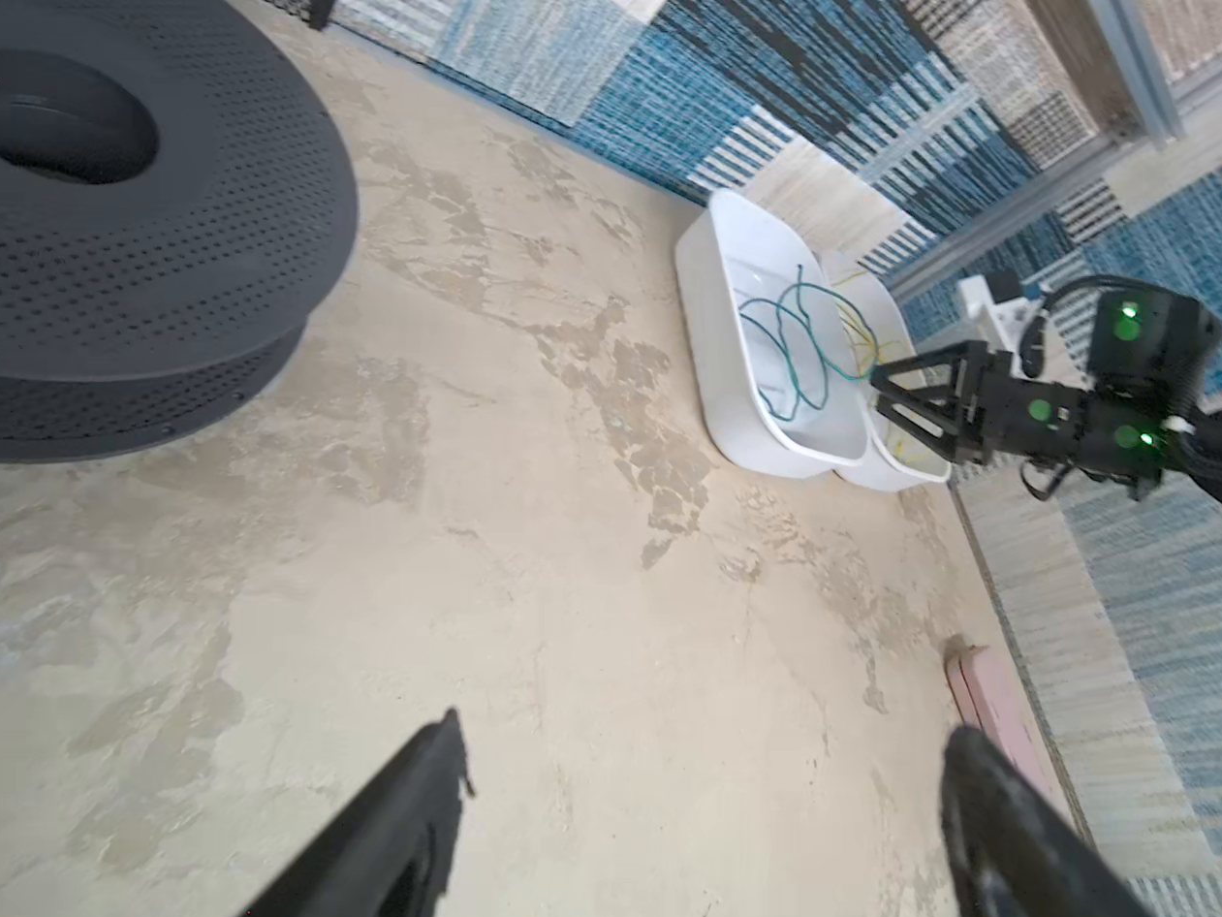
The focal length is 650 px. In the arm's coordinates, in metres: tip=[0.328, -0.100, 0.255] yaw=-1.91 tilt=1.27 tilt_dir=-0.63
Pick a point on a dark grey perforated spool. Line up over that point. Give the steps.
Dark grey perforated spool: at (83, 199)
Spot straight below the gripper: (236, 895)
Error right in the image ≈ -0.138 m
Error up in the image ≈ 0.180 m
Image right, in the arm's axes = (cos(yaw), sin(yaw)) = (cos(-1.91), sin(-1.91)) = (-0.333, -0.943)
Image up, in the arm's axes = (-sin(yaw), cos(yaw)) = (0.943, -0.333)
Move = error right × image right + error up × image up = -0.138 × (-0.333, -0.943) + 0.180 × (0.943, -0.333) = (0.216, 0.070) m
New position = tip + move = (0.328, -0.100) + (0.216, 0.070) = (0.544, -0.030) m
Length of the move = √(0.216² + 0.070²) = 0.227 m
Already lined up (within 0.02 m)? 0.227 ≥ 0.02, so no
